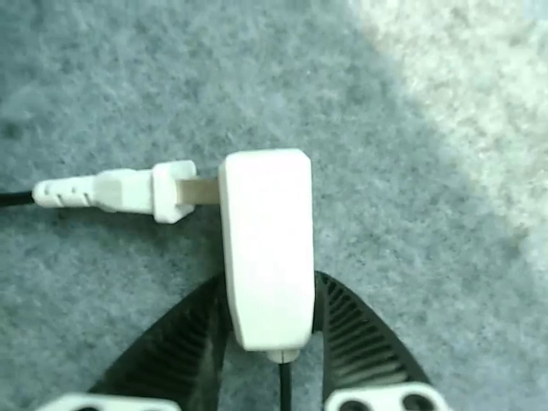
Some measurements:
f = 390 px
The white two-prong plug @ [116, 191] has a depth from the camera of 116 mm.
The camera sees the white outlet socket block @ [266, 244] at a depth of 101 mm.
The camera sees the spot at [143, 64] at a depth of 147 mm.
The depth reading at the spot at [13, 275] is 154 mm.
